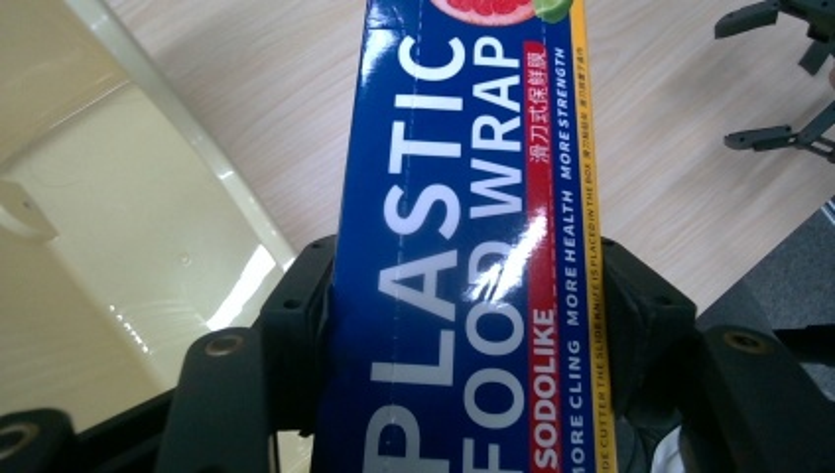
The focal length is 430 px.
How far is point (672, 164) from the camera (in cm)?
39.6
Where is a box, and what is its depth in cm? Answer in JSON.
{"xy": [467, 387], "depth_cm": 8.0}
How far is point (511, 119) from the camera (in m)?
0.097
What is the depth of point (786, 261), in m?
1.004
